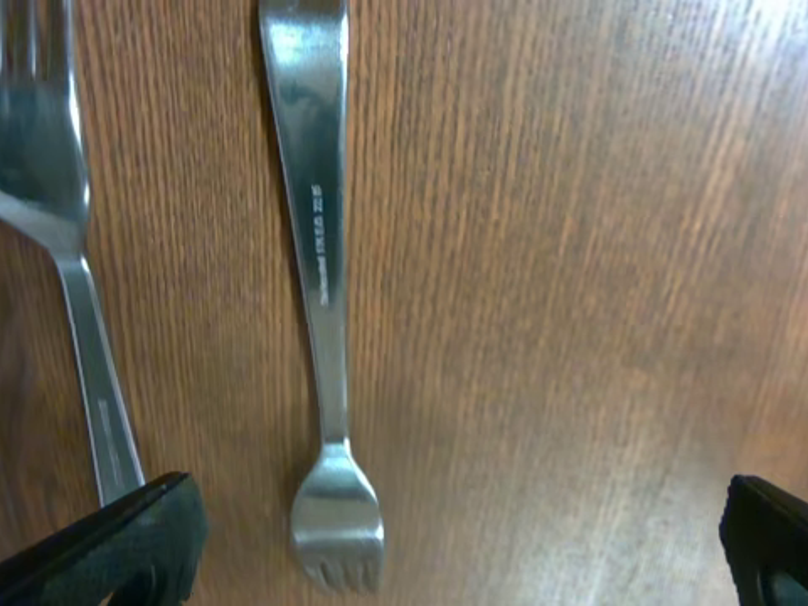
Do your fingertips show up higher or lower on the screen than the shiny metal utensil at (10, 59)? The fingertips are lower in the image.
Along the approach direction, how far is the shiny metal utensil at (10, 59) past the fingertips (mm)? The shiny metal utensil at (10, 59) is 62 mm ahead.
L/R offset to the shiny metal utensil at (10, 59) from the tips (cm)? 10.1 cm to the left, roughly.
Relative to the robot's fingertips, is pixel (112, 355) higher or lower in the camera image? Pixel (112, 355) is higher in the camera image.
